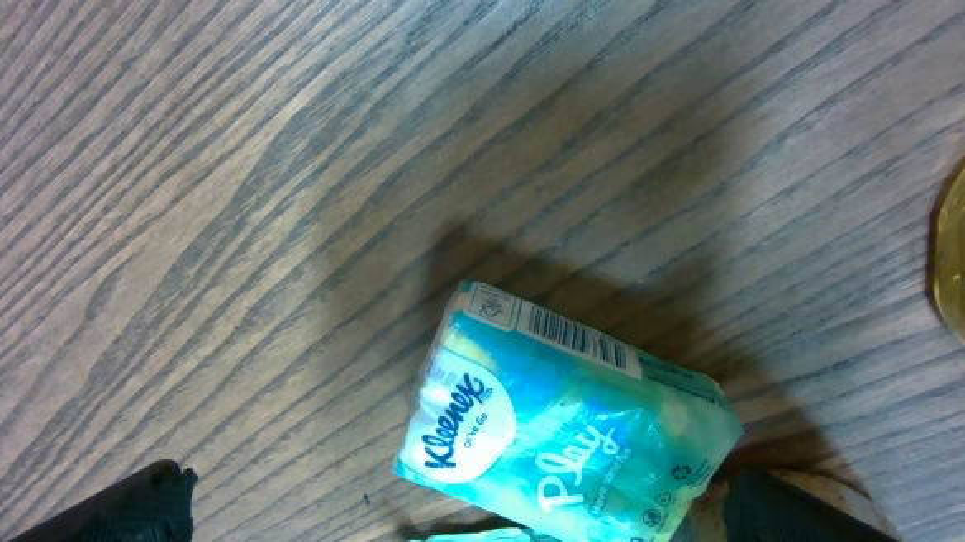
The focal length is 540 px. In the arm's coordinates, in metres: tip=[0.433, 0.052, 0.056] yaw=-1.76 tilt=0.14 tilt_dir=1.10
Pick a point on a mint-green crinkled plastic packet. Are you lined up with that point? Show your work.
Mint-green crinkled plastic packet: pixel (569, 432)
Where the gripper would land: (490, 388)
Gap right in the image ≈ 0.019 m
Gap up in the image ≈ -0.010 m
Image right, in the arm's axes = (cos(yaw), sin(yaw)) = (cos(-1.76), sin(-1.76)) = (-0.188, -0.982)
Image up, in the arm's axes = (-sin(yaw), cos(yaw)) = (0.982, -0.188)
Move = gap right · image right + gap up · image up = 0.019 · (-0.188, -0.982) + (-0.010) · (0.982, -0.188) = (-0.013, -0.017) m
Target = tip + move = (0.433, 0.052) + (-0.013, -0.017) = (0.420, 0.035) m
Distance to move = √((-0.013)² + (-0.017)²) = 0.021 m
Lined up (within 0.02 m)? 0.021 ≥ 0.02, so no
